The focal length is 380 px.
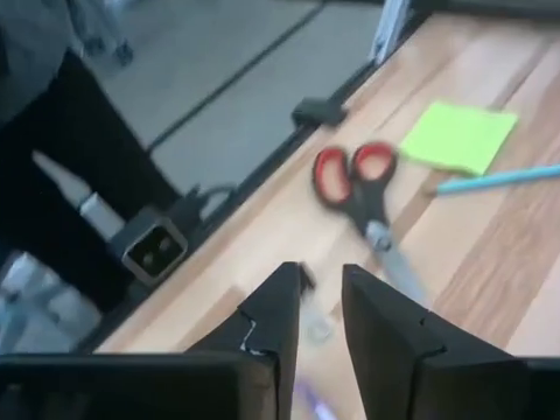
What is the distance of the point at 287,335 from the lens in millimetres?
68

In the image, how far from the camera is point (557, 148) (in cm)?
29.4

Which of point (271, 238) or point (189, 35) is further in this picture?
point (189, 35)

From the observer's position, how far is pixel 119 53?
2642mm

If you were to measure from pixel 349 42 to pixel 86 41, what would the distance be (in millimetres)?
1783

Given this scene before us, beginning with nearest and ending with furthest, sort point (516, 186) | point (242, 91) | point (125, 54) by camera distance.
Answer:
point (516, 186) → point (242, 91) → point (125, 54)

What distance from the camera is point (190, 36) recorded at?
264.7cm

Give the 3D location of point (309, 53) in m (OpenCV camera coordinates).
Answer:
(0.164, -0.866, 2.088)

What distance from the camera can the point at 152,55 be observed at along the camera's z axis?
263.9cm

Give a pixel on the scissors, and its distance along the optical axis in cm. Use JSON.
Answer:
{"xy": [359, 197], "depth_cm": 30.8}

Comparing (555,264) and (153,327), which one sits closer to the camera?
(555,264)

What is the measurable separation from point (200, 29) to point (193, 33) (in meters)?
0.057

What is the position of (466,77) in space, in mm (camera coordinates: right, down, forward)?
(185, -132, 374)

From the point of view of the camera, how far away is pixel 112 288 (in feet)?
2.731

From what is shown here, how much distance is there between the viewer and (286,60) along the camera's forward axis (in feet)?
6.905

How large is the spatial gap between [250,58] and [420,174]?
2104 mm

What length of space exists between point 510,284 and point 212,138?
1.734 m

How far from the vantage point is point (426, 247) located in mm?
275
